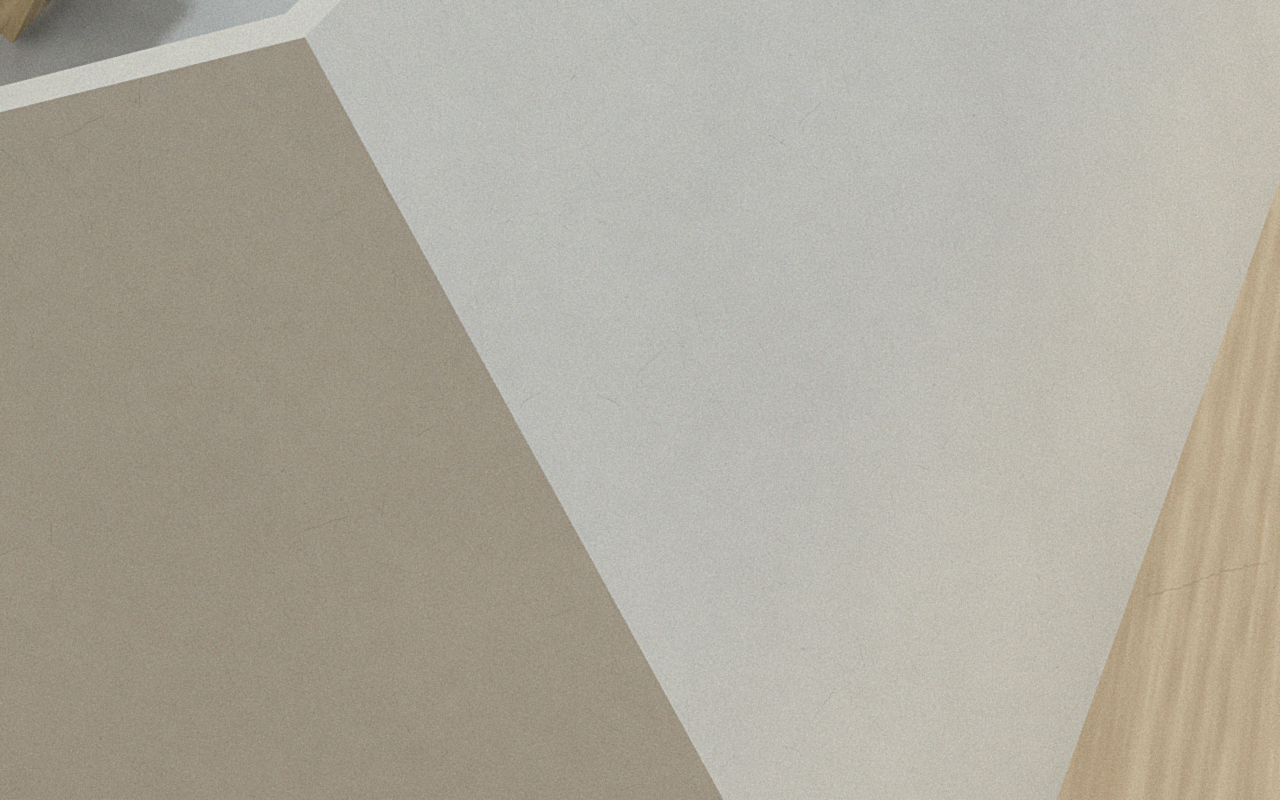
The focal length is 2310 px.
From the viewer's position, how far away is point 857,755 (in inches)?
11.64

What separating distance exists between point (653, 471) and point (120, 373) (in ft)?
0.20

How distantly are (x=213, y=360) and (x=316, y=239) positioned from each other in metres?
0.03

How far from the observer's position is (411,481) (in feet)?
0.84

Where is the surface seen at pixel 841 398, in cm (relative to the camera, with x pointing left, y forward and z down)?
(-2.6, 30.1, 0.0)

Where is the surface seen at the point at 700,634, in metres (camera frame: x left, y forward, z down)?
(-0.007, 0.268, 0.027)

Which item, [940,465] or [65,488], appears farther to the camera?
[940,465]

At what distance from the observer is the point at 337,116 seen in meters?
0.23

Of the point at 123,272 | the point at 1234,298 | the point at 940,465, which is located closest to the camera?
the point at 123,272

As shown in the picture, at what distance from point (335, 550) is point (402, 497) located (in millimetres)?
15

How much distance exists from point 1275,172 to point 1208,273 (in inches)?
1.95

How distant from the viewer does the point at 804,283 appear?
29.6cm

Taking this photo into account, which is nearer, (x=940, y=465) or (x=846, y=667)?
(x=846, y=667)

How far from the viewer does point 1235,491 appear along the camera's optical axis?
38.6 cm

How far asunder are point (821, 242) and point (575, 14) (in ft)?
0.19

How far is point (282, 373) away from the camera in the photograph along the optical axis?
0.25 metres

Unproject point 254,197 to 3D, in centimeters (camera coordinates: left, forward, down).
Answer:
(3.9, 23.6, -2.1)

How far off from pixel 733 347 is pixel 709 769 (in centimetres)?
5.1

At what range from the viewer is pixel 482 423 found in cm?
24.4

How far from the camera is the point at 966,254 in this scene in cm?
33.7

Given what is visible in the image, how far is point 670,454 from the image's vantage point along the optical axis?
266 mm

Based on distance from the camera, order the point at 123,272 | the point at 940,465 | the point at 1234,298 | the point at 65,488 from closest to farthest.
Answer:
the point at 123,272 < the point at 65,488 < the point at 940,465 < the point at 1234,298
